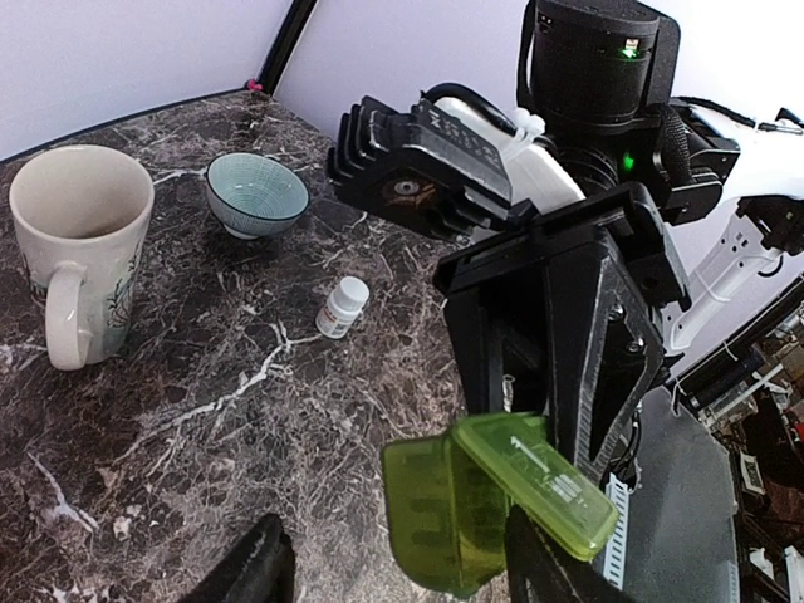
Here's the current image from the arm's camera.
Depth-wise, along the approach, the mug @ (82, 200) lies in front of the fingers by 18.2 cm.
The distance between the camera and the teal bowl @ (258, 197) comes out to 45.5 cm.
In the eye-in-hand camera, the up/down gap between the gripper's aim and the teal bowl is 0.9 cm up.
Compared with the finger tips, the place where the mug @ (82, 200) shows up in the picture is higher.
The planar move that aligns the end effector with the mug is 21.5 cm to the left and 5.5 cm up.
